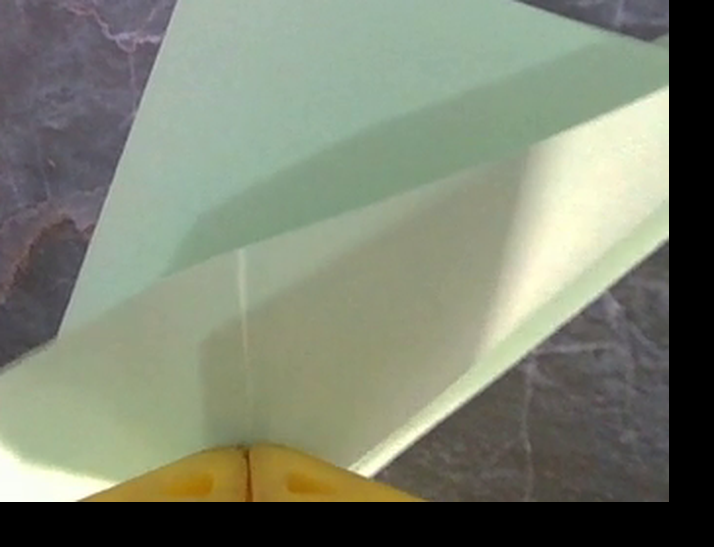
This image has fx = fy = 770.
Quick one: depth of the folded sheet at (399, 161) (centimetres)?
10.5 cm

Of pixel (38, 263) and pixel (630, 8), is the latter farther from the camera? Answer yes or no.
no

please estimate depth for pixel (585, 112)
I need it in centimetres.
9.6 cm

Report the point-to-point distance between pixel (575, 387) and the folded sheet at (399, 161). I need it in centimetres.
3.6 cm

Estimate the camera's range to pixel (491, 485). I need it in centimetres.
10.5 cm

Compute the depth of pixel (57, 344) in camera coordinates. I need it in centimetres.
10.4 cm

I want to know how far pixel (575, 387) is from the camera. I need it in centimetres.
10.0 cm

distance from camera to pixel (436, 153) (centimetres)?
10.3 cm

